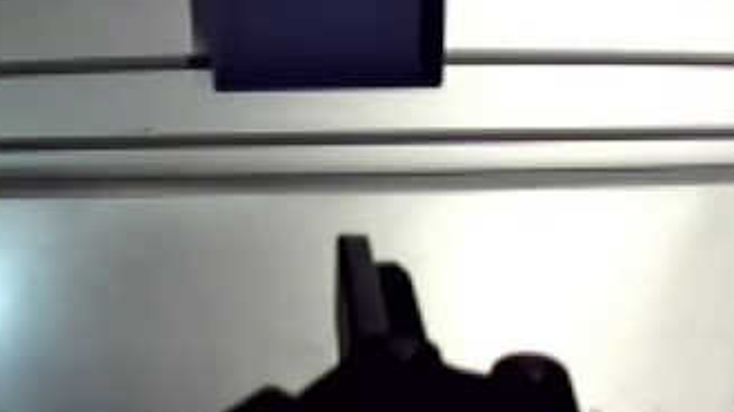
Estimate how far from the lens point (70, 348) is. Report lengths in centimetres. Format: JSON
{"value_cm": 55.8}
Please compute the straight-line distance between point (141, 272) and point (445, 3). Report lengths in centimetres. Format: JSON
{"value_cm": 25.5}
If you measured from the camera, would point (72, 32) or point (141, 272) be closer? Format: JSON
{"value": "point (72, 32)"}
